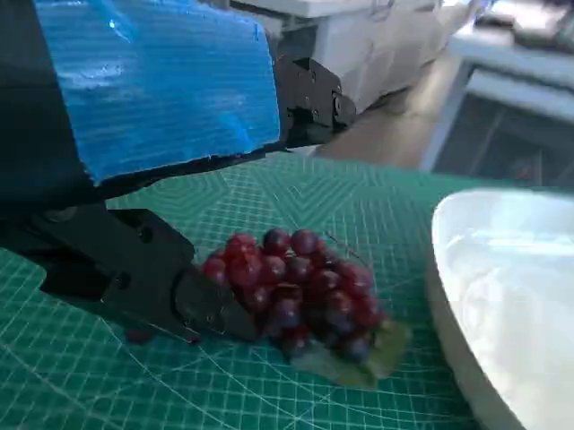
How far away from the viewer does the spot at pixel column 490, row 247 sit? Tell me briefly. Its depth is about 30.8 cm.
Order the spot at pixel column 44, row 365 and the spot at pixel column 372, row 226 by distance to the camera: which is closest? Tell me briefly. The spot at pixel column 44, row 365 is closer.
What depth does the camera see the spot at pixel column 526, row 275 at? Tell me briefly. It's 29.6 cm away.
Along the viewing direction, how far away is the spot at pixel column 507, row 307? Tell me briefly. 26.4 cm.
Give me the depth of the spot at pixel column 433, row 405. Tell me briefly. That's 19.7 cm.
